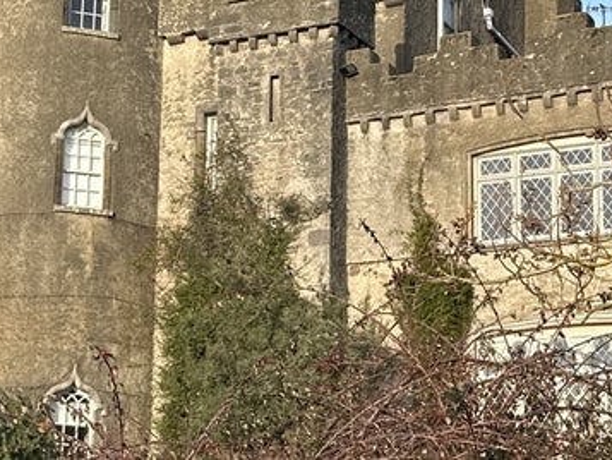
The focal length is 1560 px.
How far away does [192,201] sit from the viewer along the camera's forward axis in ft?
73.3

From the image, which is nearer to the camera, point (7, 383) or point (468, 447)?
point (468, 447)

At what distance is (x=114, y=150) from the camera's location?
901 inches

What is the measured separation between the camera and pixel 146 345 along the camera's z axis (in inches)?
884

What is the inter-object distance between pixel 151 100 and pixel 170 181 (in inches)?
51.9

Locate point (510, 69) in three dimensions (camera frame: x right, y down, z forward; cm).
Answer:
(278, -219, 2140)

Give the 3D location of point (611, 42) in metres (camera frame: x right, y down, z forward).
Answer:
(4.03, -2.48, 20.72)

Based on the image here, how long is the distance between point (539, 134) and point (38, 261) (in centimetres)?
723

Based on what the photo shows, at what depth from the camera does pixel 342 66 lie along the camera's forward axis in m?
22.3

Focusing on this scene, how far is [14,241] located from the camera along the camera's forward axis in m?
22.2

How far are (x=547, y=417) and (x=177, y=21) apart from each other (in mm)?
16955

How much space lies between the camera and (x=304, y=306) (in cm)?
2043

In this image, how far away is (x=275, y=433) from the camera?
1094cm

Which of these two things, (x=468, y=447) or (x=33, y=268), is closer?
(x=468, y=447)

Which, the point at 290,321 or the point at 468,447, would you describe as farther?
the point at 290,321

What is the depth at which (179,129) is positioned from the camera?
2334cm

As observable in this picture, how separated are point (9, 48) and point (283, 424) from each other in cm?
1425

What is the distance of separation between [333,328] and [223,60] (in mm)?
5545

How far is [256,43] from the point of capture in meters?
22.6

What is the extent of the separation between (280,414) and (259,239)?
29.5 feet

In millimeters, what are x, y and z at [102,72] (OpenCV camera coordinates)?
(-3017, -2320, 23046)
